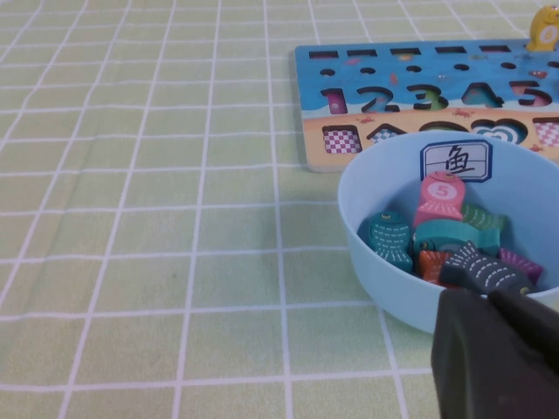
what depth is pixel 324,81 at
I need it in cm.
42.7 cm
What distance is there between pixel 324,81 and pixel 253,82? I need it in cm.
5.9 cm
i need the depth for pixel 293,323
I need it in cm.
25.8 cm
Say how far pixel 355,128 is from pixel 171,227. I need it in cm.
15.0 cm
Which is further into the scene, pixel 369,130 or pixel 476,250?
Pixel 369,130
